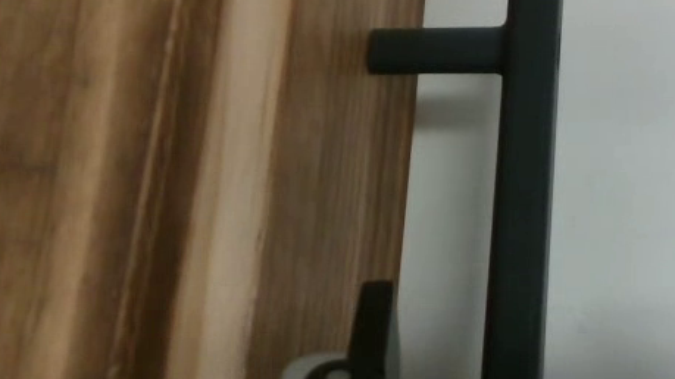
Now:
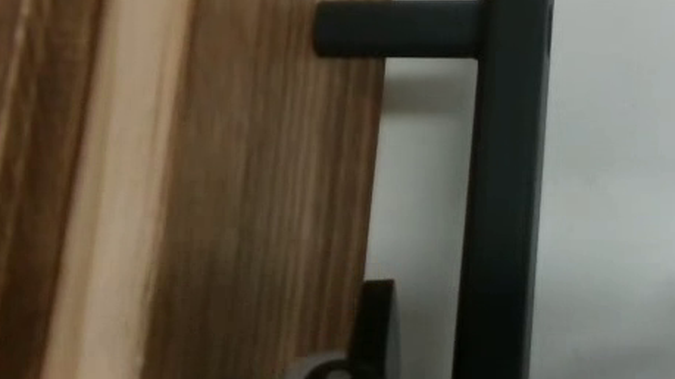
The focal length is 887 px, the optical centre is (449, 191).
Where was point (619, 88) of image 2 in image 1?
[615, 104]
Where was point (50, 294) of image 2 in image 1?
[187, 241]
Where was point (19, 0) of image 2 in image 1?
[167, 20]
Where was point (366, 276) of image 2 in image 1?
[401, 263]
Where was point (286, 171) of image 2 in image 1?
[347, 163]
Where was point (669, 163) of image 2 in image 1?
[657, 166]
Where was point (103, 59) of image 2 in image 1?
[224, 66]
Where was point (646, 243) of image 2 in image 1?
[638, 232]
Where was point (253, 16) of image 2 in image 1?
[328, 38]
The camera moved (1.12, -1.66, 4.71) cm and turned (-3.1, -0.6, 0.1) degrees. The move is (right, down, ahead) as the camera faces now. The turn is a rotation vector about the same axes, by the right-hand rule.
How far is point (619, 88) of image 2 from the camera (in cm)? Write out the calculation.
Match in image 1: (615, 104)
Lens distortion: small
With the camera's turn undone = (615, 104) rotated by (3.1, 0.6, -0.1) degrees = (626, 55)
Shift in y = 55 - 88 = -33 px
Pixels from centre = 55 - 191 = -136 px
Depth = (focal length × move down - pixels from centre × move ahead) / shift = (887 × (-1.66) - (-136) × 4.71) / (-33) = (-1472.42 - (-640.56)) / (-33) = -831.86 / (-33) = 25.2 cm
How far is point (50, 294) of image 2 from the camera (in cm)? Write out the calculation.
Match in image 1: (187, 241)
Lens distortion: small
With the camera's turn undone = (187, 241) rotated by (3.1, 0.6, -0.1) degrees = (198, 193)
Shift in x = 198 - 50 = 148 px
Pixels from centre = 198 - 449 = -251 px
Depth = (focal length × move right - pixels from centre × move ahead) / shift = (887 × 1.12 - (-251) × 4.71) / 148 = (993.44 - (-1182.21)) / 148 = 2175.65 / 148 = 14.7 cm
